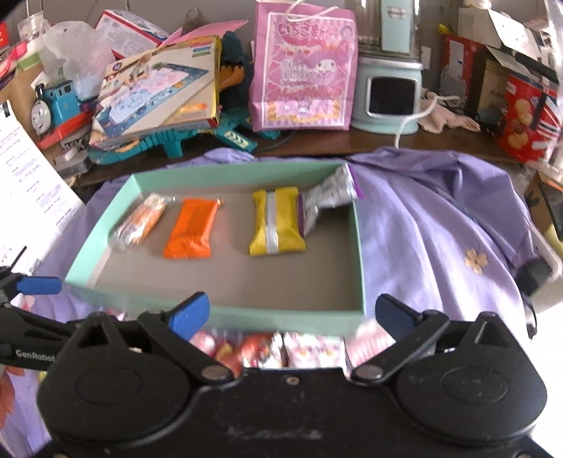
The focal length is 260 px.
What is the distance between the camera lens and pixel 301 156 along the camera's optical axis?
1.623ft

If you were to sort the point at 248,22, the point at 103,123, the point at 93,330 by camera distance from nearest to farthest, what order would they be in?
the point at 93,330 < the point at 103,123 < the point at 248,22

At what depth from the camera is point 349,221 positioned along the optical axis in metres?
0.338

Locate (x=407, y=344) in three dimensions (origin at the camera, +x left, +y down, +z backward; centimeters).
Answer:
(-3.4, 3.2, -6.6)

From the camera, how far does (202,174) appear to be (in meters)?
0.399

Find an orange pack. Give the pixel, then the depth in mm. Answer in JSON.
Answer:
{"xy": [192, 229], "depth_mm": 340}

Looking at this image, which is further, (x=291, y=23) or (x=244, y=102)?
(x=244, y=102)

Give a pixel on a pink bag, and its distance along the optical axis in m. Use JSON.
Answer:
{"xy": [304, 67], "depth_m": 0.400}

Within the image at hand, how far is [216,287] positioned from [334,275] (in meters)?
0.143

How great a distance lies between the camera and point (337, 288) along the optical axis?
293 millimetres

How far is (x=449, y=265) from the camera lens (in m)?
0.297

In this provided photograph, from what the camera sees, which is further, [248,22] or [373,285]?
[248,22]

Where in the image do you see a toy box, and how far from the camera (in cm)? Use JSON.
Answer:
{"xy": [158, 88], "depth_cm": 44.1}

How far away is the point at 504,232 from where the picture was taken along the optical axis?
0.316 m

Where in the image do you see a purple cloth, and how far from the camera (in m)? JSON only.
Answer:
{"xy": [440, 226], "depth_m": 0.347}

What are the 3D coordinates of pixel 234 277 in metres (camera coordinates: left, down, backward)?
(0.069, 0.053, -0.312)

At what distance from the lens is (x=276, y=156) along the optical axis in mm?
491

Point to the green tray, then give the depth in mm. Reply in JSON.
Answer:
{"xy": [357, 247], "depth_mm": 271}

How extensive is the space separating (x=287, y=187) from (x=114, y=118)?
1.389 feet

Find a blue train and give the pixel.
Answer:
(53, 102)

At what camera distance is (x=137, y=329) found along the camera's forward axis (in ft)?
0.244

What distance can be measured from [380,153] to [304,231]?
244 millimetres

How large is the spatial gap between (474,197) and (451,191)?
4.4 centimetres
